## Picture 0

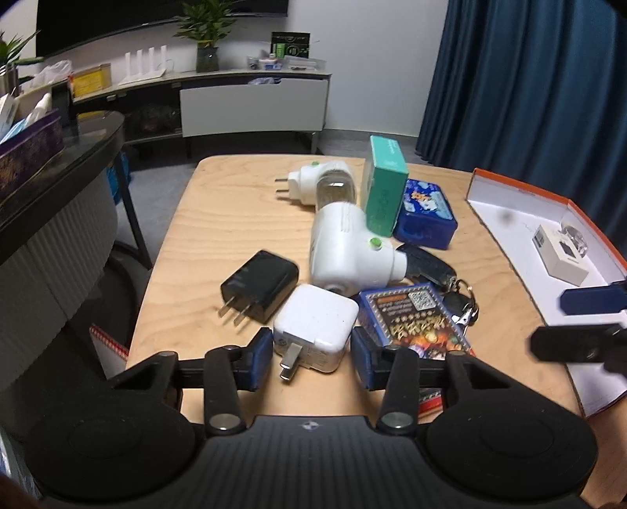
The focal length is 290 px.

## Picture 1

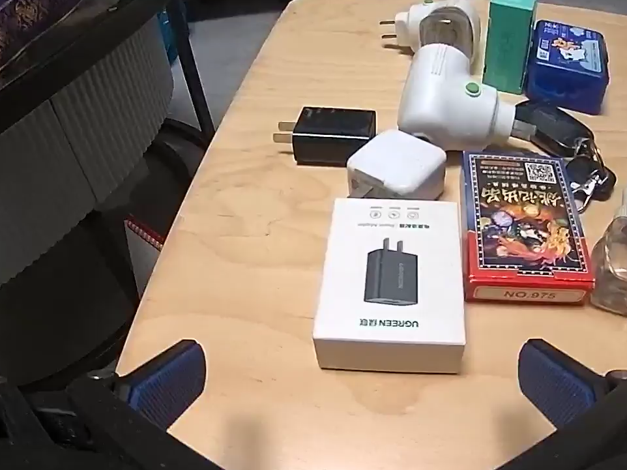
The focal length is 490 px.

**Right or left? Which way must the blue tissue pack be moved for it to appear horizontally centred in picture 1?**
left

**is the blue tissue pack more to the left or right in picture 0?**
right

